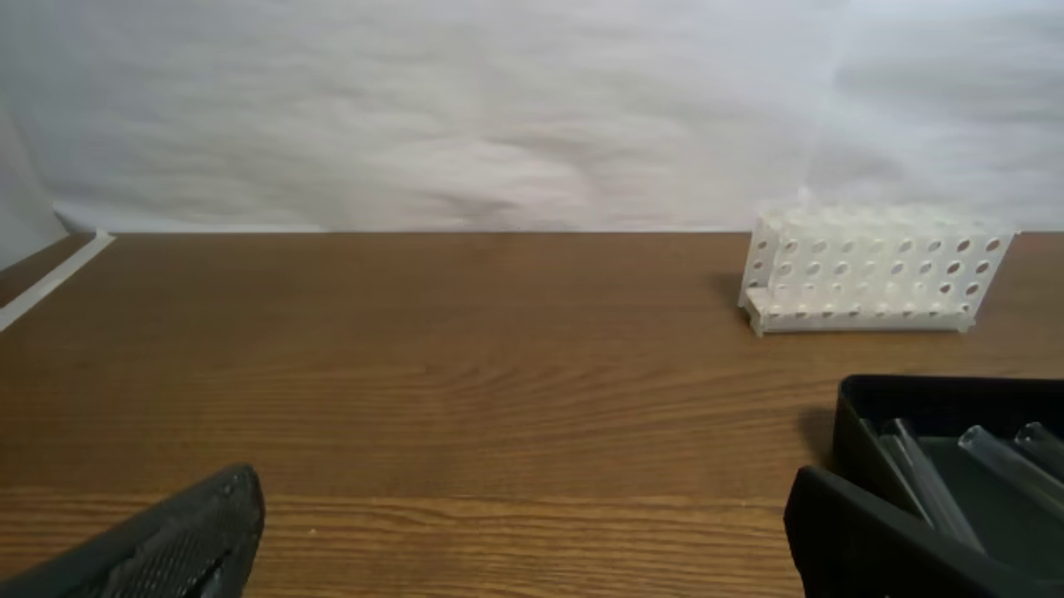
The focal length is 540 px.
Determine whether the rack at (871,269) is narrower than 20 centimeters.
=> Yes
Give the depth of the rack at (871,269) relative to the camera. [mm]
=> ~428 millimeters
